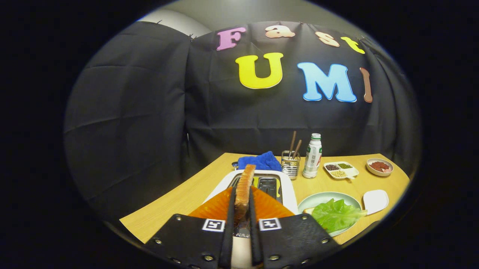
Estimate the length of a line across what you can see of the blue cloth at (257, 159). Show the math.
True span: about 16.9 cm
Edge pixels: (238, 159), (278, 161)
Span in the image = sqrt((278 - 238)^2 + (161 - 159)^2) = 40 px
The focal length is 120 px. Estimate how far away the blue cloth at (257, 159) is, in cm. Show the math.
Distance = focal length * true span / span in the image = 120 * 16.9 / 40 = 50.7 cm
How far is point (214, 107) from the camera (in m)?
0.78
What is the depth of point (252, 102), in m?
0.70
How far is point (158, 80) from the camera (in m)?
0.60
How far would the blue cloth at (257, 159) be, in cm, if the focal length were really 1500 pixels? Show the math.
Distance = focal length * true span / span in the image = 1500 * 16.9 / 40 = 633.7 cm
